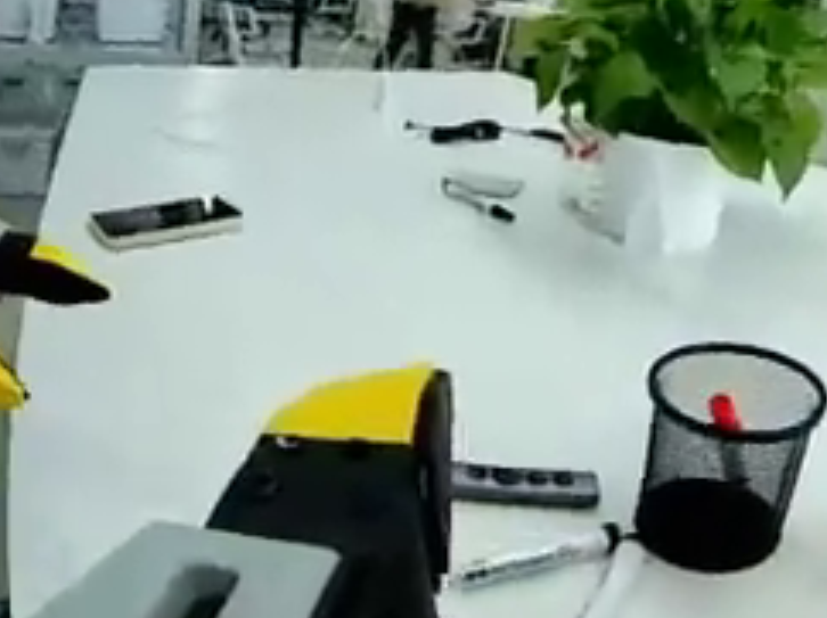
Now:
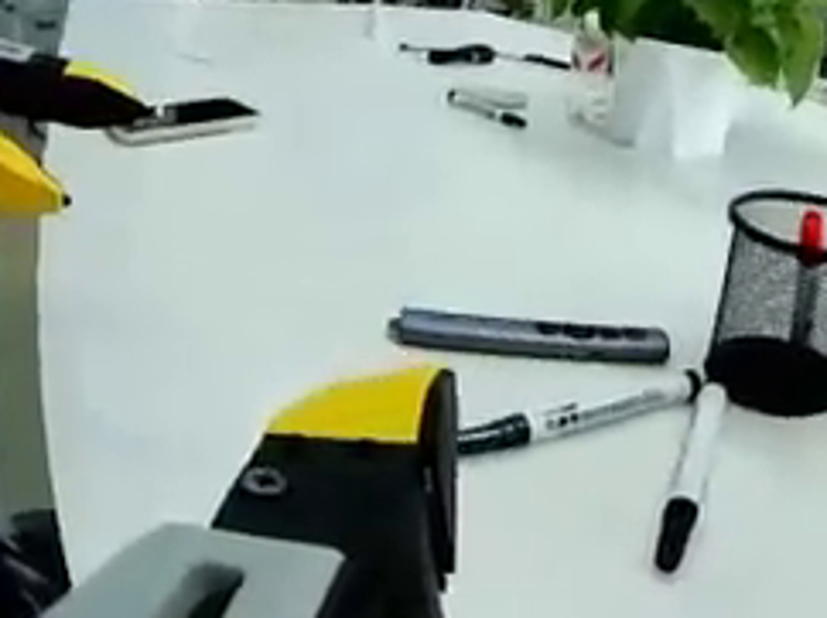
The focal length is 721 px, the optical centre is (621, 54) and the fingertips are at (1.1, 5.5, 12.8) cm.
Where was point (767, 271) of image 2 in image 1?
[687, 441]
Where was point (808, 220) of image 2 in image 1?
[717, 402]
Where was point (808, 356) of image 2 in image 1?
[745, 497]
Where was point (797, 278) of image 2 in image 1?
[719, 448]
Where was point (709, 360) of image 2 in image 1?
[638, 507]
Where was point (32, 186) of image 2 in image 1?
out of view
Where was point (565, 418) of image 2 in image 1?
[474, 572]
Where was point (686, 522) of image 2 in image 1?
out of view
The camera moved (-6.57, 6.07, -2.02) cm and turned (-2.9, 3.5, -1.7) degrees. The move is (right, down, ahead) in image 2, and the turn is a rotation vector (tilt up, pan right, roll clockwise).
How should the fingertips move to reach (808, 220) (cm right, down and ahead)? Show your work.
Same point in image 1: (717, 402)
Lens distortion: large, but it has little effect on this depth
With the camera's turn undone = (717, 402) rotated by (2.9, -3.5, 1.7) degrees = (661, 358)
Parallax in x = 661 - 808 = -147 px
Pixels from centre = 661 - 621 = 40 px
Depth = (focal length · move right - pixels from centre · move ahead) / parallax = (721 · (-6.57) - 40 · (-2.02)) / (-147) = (-4736.97 - (-80.8)) / (-147) = -4656.17 / (-147) = 31.7 cm
Right of the camera ≈ 8.6 cm
Down from the camera ≈ 7.6 cm
From the fingertips = (right, down, depth) - fingertips = (8.6, 7.6, 31.7) - (1.1, 5.5, 12.8) = (7.5, 2.1, 18.9) cm
Between the fingers? no
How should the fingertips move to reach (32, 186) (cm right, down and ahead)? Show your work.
Same point in image 1: out of view, so can't triangulate
Depth by eye ≈ 17.4 cm
Right of the camera ≈ -19.3 cm
Down from the camera ≈ 4.3 cm
From the fingertips = (right, down, depth) - fingertips = (-19.3, 4.3, 17.4) - (1.1, 5.5, 12.8) = (-20.4, -1.2, 4.6) cm
Between the fingers? no
